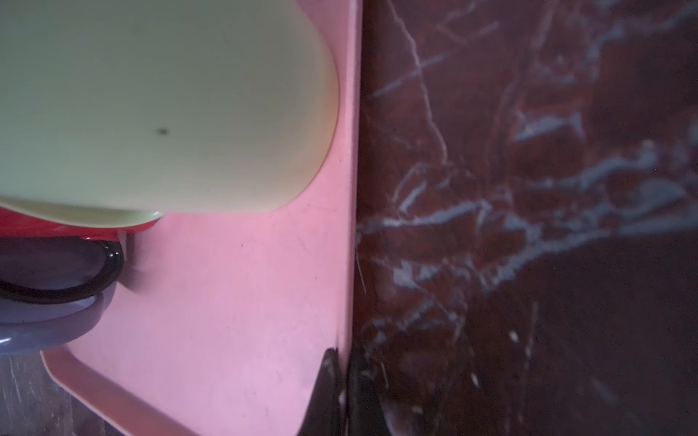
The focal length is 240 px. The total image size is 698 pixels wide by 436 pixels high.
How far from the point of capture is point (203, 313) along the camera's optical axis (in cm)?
12.4

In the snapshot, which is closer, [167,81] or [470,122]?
[167,81]

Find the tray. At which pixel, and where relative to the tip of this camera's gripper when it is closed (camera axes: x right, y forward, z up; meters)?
(227,302), offset (-0.052, 0.022, 0.014)

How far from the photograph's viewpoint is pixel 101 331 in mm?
170

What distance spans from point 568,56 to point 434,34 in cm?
3.8

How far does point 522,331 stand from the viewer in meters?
0.074

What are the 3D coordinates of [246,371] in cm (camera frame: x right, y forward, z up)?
(-4.4, 11.6, -6.7)

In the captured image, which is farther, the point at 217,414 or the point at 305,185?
the point at 217,414

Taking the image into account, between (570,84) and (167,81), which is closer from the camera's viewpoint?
(167,81)

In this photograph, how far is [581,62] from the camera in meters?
0.068

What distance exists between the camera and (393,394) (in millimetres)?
91

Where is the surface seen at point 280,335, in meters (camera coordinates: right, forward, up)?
(-0.026, 0.105, -0.046)

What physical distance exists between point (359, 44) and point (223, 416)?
0.170 m

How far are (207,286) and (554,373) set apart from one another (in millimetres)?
137

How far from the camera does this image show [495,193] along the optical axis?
77mm

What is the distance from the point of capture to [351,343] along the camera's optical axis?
9.7 cm

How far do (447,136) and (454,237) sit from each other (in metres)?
0.032

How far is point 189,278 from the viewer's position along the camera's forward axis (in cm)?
12.6
